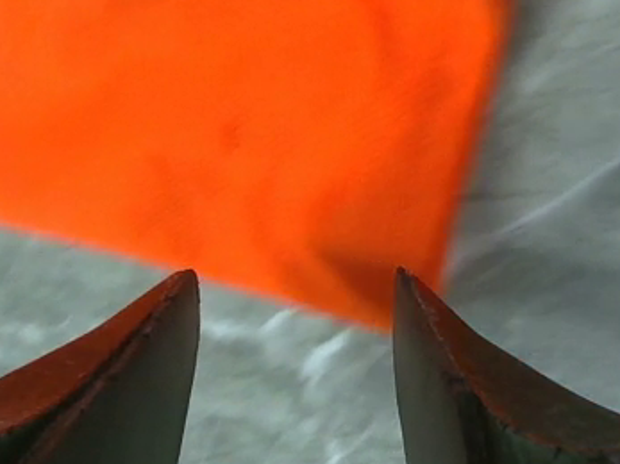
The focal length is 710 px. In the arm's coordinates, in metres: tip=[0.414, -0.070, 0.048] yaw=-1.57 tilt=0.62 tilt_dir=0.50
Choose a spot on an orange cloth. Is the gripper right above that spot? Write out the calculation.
Orange cloth: at (179, 22)
Spot straight below the gripper: (321, 254)
Gap right in the picture ≈ -0.036 m
Gap up in the picture ≈ 0.052 m
Picture right, in the arm's axes = (cos(yaw), sin(yaw)) = (cos(-1.57), sin(-1.57)) = (0.001, -1.000)
Picture up, in the arm's axes = (-sin(yaw), cos(yaw)) = (1.000, 0.001)
Move = gap right × picture right + gap up × picture up = -0.036 × (0.001, -1.000) + 0.052 × (1.000, 0.001) = (0.052, 0.036) m
New position = tip + move = (0.414, -0.070) + (0.052, 0.036) = (0.466, -0.034) m
Length of the move = √(0.052² + 0.036²) = 0.063 m
Lined up (within 0.02 m)? 0.063 ≥ 0.02, so no
